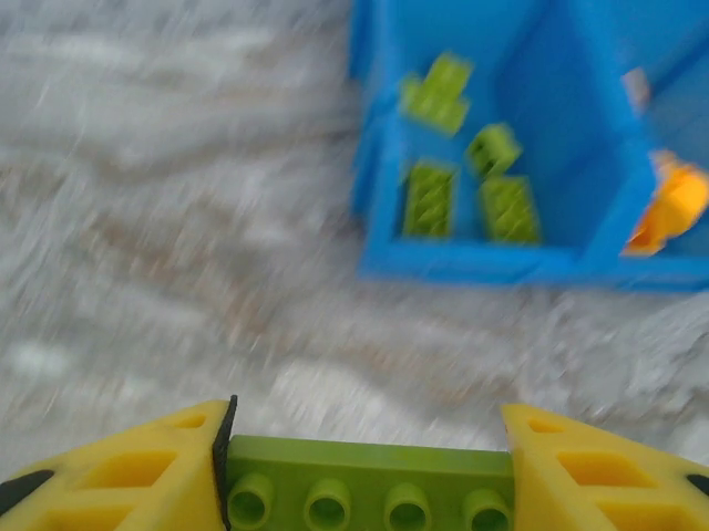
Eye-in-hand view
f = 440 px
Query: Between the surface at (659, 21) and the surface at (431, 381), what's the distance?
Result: About 35.9 centimeters
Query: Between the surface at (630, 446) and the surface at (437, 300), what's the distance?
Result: About 24.3 centimeters
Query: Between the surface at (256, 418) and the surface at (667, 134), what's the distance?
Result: About 42.4 centimeters
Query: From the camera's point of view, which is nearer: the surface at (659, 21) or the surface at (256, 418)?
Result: The surface at (256, 418)
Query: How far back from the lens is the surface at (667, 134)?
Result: About 39.2 centimeters
